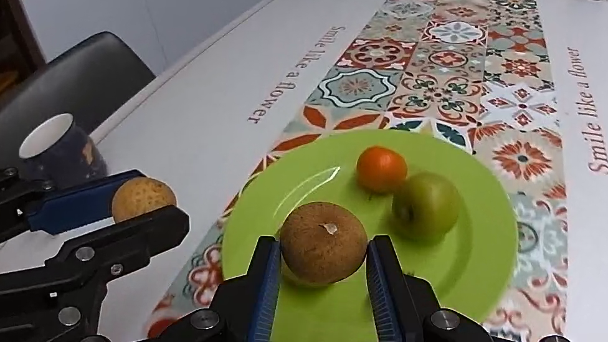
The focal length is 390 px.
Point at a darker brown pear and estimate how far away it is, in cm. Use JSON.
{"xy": [323, 242], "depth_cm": 10.8}
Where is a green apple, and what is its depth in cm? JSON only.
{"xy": [427, 206], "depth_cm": 25.0}
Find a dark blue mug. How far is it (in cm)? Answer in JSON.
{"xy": [61, 151], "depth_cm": 33.2}
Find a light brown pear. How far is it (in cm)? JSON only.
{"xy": [144, 197], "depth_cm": 14.4}
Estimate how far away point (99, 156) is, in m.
0.392
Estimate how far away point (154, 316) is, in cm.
25.9
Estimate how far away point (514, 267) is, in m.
0.224
